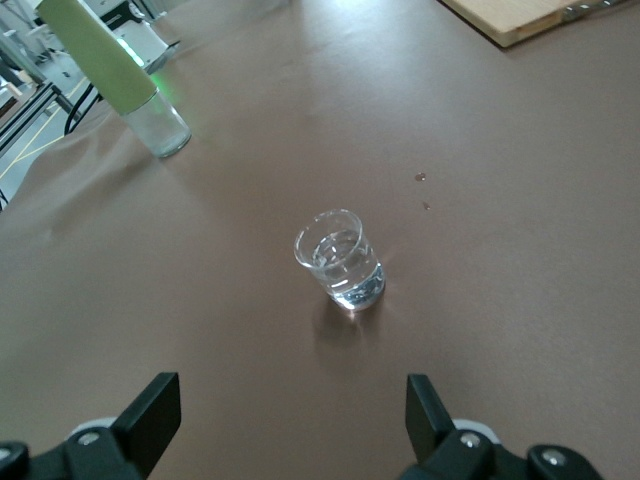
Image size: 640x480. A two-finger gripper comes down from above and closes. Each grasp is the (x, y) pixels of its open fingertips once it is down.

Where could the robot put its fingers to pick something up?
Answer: [[304, 316], [406, 247]]

